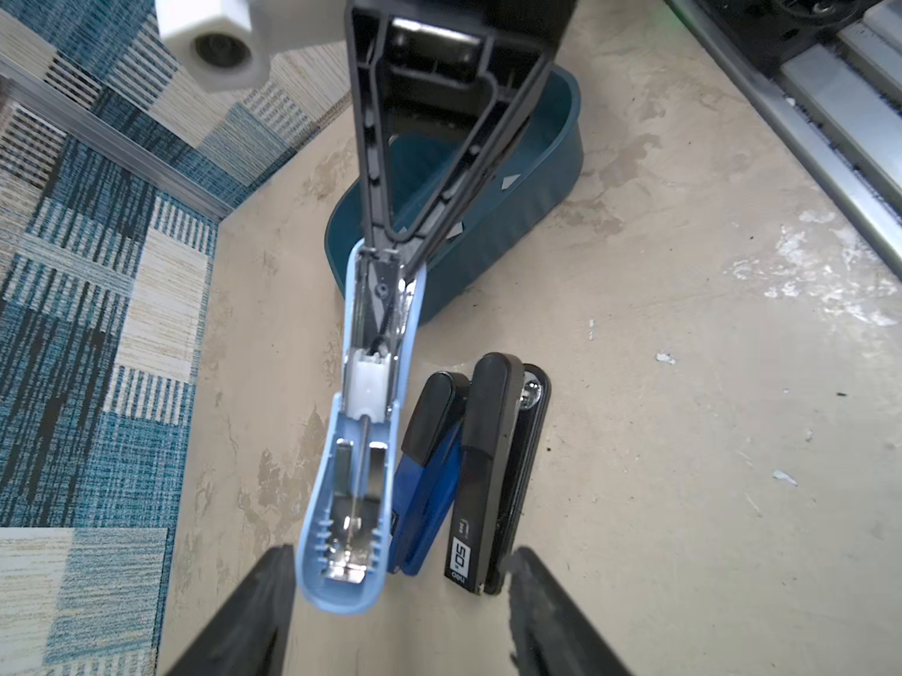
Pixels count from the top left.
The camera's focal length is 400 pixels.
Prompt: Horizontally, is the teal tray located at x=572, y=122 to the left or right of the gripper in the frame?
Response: Right

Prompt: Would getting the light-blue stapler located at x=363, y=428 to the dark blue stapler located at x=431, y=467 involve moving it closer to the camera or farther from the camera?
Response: Farther

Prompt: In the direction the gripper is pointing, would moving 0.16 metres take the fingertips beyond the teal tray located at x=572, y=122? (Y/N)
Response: N

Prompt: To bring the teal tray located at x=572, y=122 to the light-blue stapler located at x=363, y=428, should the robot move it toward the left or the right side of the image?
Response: Left

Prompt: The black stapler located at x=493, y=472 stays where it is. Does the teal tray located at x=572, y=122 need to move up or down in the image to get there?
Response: Down

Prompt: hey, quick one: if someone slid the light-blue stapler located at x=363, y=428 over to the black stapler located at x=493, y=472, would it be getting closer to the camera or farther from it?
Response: Farther

